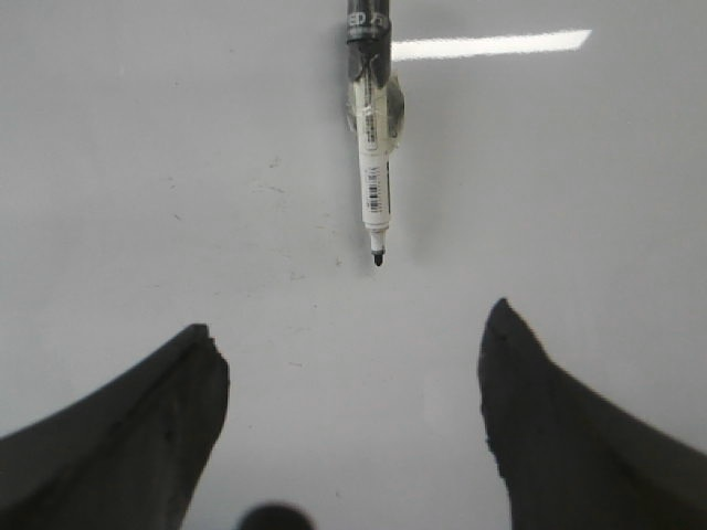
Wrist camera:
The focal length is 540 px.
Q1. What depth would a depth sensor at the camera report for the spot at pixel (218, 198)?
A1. 29.8 centimeters.

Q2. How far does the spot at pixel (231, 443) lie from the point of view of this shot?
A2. 34.8 centimeters.

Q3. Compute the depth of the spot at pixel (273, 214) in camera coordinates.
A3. 30.1 centimeters.

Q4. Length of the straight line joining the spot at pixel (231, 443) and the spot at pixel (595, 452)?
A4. 31.2 centimeters.

